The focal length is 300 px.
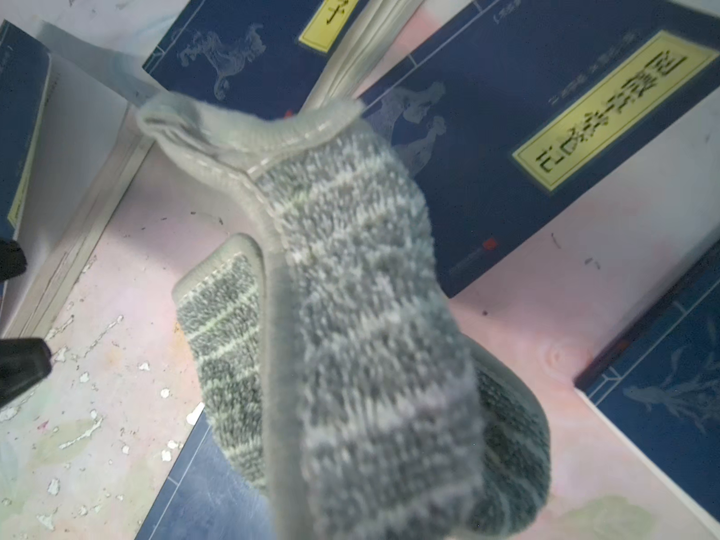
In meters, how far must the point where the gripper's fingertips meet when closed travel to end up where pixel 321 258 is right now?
0.06

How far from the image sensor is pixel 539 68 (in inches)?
7.69

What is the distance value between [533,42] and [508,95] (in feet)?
0.11

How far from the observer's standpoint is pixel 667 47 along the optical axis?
18.8 cm

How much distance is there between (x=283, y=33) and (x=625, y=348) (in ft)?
0.93

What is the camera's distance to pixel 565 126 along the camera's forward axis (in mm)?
189

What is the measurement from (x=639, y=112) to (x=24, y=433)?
452mm

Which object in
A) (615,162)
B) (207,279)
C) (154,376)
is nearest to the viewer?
(207,279)

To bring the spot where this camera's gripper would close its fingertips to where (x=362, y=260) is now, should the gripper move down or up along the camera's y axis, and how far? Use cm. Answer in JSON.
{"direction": "up", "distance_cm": 5.4}

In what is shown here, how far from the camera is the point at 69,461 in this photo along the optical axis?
0.20 meters

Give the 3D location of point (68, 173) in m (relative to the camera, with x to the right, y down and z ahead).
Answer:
(-0.199, -0.061, 0.189)

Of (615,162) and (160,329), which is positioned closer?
(615,162)

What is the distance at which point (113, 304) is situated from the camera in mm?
206

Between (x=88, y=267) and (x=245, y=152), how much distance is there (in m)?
0.23

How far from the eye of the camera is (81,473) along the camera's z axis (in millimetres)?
200

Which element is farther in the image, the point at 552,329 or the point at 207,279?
the point at 552,329

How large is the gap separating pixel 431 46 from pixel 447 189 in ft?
0.28

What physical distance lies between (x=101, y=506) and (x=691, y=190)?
43.0 cm

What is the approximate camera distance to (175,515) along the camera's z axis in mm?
198

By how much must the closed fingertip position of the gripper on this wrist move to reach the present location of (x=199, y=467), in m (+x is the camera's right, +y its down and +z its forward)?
(-0.104, 0.076, 0.105)

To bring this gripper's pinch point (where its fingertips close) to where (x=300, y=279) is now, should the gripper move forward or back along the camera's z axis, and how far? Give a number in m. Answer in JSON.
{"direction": "back", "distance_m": 0.034}

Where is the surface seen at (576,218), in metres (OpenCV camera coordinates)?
(0.131, -0.029, 0.199)

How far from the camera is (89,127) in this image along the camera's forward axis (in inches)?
7.53

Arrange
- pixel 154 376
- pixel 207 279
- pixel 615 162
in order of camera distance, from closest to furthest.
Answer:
pixel 207 279 < pixel 615 162 < pixel 154 376

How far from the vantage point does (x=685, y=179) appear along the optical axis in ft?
0.65

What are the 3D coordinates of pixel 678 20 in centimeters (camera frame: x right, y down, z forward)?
(17.8, -13.1, 19.0)
